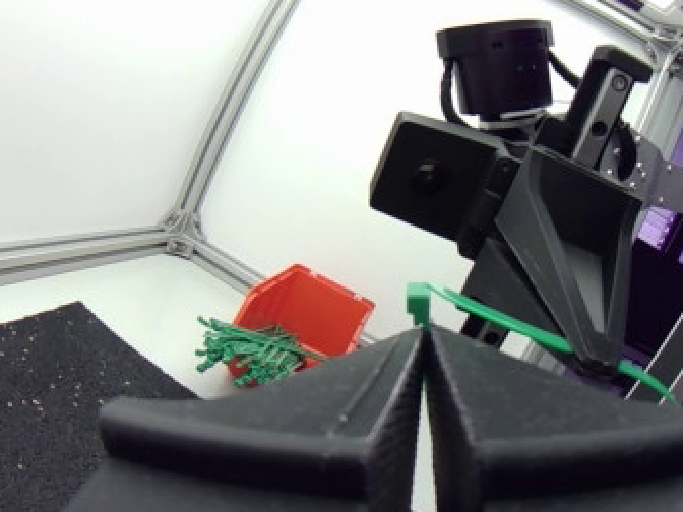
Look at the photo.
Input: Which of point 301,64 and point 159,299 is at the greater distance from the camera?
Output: Point 301,64 is the farther one.
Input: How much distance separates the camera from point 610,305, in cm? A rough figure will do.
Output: 11 cm.
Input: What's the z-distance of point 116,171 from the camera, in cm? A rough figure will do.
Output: Its depth is about 67 cm.
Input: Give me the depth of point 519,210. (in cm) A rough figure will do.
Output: It's roughly 14 cm from the lens.
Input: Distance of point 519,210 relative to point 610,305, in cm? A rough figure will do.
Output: Around 5 cm.
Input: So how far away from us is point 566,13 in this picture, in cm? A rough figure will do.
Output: 68 cm from the camera.
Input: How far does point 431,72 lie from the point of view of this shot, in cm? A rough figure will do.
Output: Roughly 76 cm.
